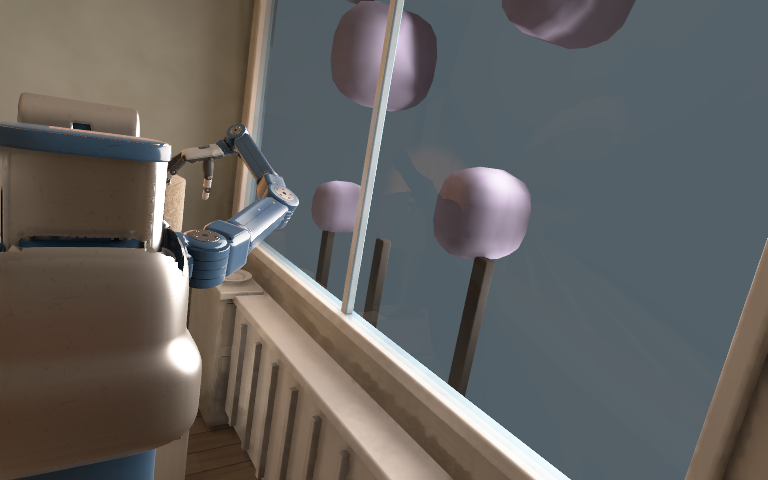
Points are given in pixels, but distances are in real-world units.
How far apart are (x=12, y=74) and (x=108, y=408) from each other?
7.760ft

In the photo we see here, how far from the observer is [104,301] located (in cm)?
79.7

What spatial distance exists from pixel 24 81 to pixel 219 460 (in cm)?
207.9

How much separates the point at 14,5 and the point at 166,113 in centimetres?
80.4

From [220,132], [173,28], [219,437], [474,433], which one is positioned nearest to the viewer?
[474,433]

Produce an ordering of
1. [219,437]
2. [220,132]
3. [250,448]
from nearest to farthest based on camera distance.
1. [250,448]
2. [219,437]
3. [220,132]

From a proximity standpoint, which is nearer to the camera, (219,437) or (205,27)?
(219,437)

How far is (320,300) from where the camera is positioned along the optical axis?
2084 mm

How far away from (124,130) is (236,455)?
1873 millimetres

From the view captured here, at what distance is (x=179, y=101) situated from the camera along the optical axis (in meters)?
2.870

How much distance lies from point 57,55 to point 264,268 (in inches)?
58.42

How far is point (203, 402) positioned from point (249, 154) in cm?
148.1

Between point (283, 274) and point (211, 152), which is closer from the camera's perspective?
point (211, 152)

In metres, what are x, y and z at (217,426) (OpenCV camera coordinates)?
(-0.855, 0.958, 2.562)

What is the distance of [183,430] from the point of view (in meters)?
0.940

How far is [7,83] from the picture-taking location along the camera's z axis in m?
2.433

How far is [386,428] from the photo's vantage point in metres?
1.545

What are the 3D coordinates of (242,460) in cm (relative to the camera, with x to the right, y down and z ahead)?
(-66.6, 103.8, 234.8)

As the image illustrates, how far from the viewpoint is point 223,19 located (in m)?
2.879

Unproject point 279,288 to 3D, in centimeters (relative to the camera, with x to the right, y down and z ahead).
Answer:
(-53.5, 24.8, 255.2)

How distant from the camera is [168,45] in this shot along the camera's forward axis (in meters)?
2.763

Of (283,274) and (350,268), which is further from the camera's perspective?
(283,274)

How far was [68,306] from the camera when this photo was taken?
2.528ft
